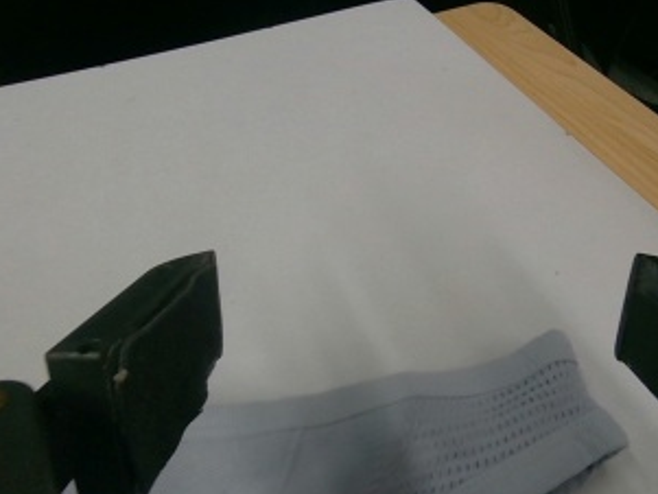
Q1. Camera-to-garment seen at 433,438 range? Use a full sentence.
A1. The range from the camera to the garment seen at 433,438 is 14.7 centimetres.

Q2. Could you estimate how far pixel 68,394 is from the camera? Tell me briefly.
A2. The distance between the lens and pixel 68,394 is 6.4 centimetres.

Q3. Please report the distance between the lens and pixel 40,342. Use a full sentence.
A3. The estimated depth of pixel 40,342 from the camera is 21.3 centimetres.

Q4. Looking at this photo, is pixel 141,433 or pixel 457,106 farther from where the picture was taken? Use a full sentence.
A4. Of pixel 141,433 and pixel 457,106, the more distant from the viewpoint is pixel 457,106.

